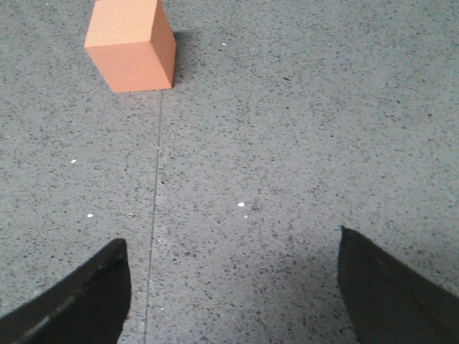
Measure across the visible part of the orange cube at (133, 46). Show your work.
Physical size ~ 9.0 cm
Opposite edges: (84, 46), (175, 46)
Apparent size = 175 - 84 = 91 px
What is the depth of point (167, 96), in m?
0.35
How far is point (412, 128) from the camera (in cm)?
29.7
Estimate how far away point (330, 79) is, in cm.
33.0
